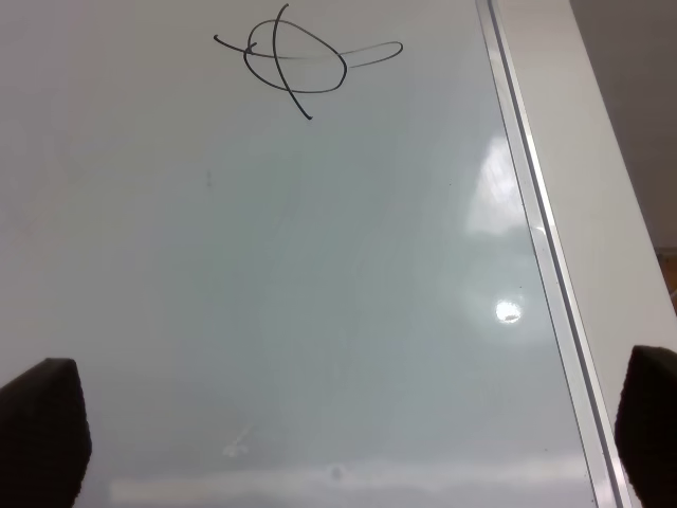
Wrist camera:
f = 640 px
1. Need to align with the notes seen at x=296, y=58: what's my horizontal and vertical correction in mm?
Left: 34 mm, up: 26 mm
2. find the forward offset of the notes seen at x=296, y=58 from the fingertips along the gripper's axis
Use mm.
428 mm
